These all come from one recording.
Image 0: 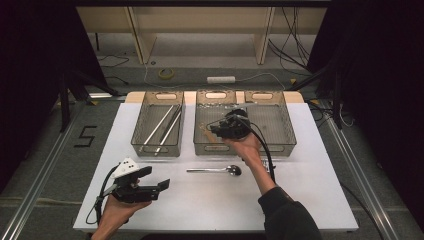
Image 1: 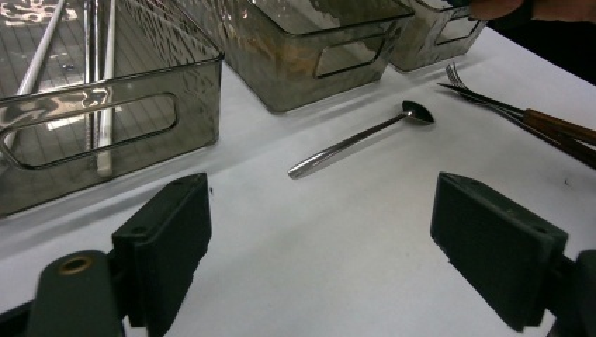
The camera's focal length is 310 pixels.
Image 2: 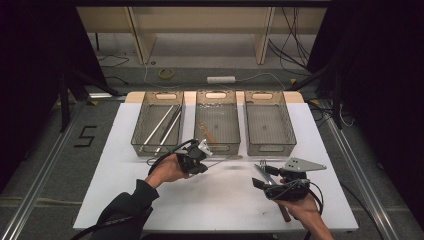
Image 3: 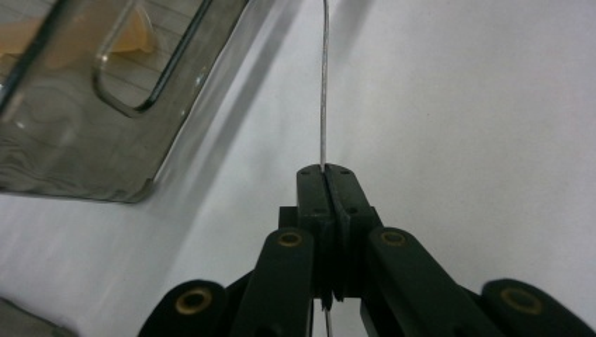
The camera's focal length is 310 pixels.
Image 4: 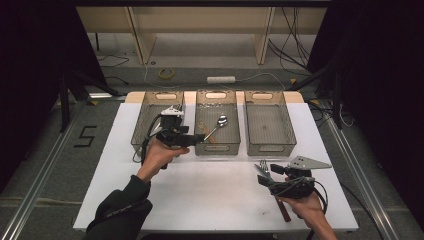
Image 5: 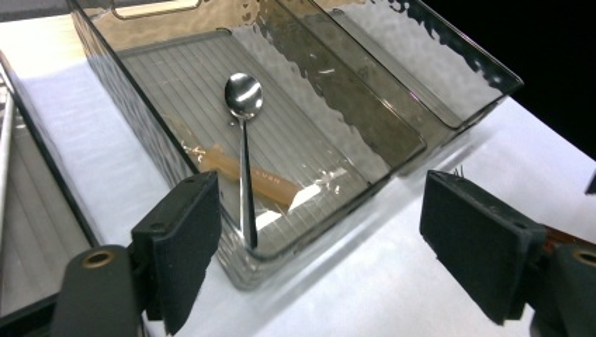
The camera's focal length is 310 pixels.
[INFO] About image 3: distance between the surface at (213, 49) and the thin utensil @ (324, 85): 52 mm
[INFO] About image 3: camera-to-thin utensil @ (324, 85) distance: 141 mm
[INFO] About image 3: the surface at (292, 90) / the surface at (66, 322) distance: 138 mm
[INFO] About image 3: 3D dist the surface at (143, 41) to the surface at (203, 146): 56 mm
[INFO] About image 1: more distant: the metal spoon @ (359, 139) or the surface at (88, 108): the metal spoon @ (359, 139)
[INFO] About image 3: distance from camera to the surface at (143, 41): 139 mm
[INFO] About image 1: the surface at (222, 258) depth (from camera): 185 mm
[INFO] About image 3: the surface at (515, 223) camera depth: 131 mm
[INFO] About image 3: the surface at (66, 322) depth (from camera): 125 mm
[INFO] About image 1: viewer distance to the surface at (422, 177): 262 mm
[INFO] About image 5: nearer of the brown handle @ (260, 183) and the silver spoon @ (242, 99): the brown handle
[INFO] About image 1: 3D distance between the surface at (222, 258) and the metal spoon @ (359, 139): 153 mm
